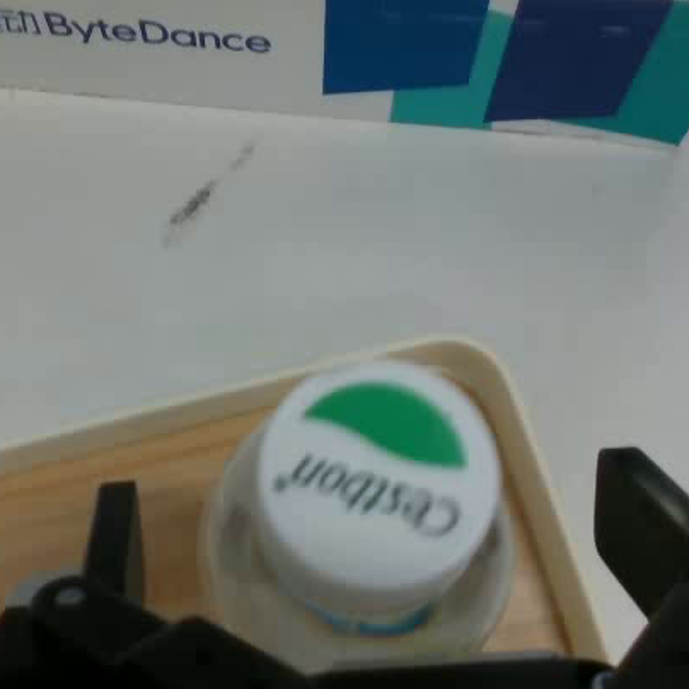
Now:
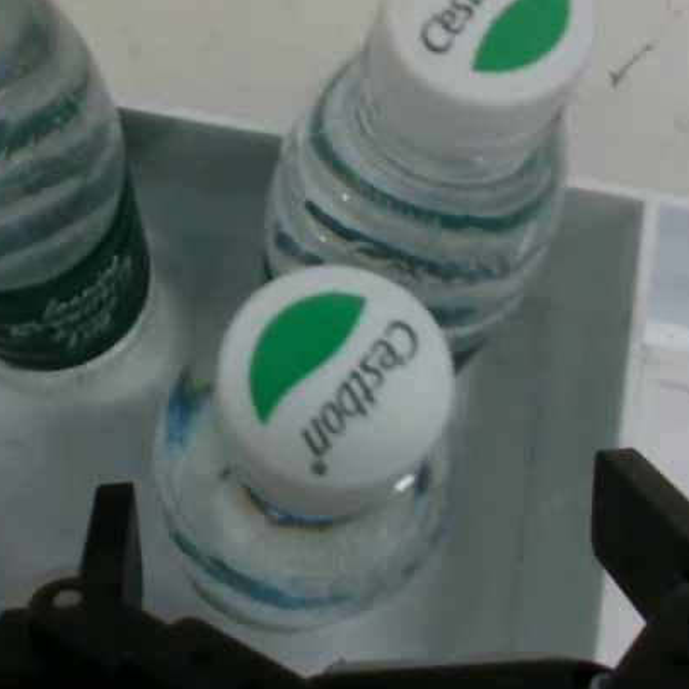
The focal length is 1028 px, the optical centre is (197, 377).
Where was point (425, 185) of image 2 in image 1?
out of view
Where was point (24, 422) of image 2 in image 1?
out of view
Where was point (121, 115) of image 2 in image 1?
out of view
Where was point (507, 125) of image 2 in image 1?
out of view
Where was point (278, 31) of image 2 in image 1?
out of view
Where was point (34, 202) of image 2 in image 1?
out of view
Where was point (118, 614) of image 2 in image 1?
on the gripper
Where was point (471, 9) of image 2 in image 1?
out of view
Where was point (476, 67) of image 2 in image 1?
out of view
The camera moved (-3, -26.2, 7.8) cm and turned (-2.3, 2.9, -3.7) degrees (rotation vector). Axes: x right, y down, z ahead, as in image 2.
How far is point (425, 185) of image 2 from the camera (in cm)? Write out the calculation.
Same point in image 1: out of view, so can't triangulate
Depth: about 17.7 cm
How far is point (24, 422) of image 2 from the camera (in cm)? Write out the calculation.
Same point in image 1: out of view, so can't triangulate
Depth: about 32.8 cm
